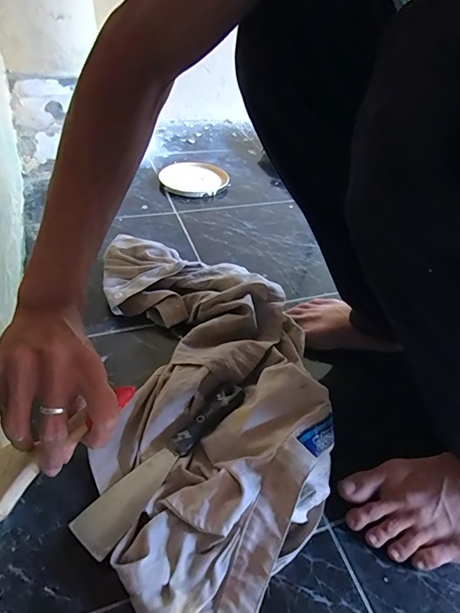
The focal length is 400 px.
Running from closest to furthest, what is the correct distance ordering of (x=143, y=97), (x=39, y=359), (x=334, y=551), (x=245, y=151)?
(x=39, y=359) → (x=143, y=97) → (x=334, y=551) → (x=245, y=151)

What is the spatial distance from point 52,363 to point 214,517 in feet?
0.613

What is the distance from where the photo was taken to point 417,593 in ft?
1.113

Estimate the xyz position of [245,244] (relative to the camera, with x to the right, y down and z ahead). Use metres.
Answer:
(0.027, -0.111, 0.720)

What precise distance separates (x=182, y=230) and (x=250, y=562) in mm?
558

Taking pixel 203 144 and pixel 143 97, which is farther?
pixel 203 144

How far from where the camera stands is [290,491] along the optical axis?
0.343m

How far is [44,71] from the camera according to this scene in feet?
2.656

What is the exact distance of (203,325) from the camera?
19.33 inches

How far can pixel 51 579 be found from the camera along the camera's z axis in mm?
326

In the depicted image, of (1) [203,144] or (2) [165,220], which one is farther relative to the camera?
(1) [203,144]

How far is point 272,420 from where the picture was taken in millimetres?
397

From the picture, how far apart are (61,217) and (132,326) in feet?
0.778

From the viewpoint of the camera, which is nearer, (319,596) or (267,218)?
(319,596)

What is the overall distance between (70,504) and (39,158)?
0.709 m

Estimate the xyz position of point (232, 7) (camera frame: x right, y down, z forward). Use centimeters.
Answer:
(0.2, -21.0, 28.3)

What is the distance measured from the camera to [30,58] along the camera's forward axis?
0.784 metres

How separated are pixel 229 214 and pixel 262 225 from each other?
0.072m

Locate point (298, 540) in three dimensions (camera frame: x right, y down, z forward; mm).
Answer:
(60, 207, 355)

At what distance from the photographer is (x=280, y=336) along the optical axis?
0.500 metres

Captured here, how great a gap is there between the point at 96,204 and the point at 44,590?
0.315 m

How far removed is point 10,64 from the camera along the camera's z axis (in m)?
0.777

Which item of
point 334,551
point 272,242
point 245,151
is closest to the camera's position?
point 334,551
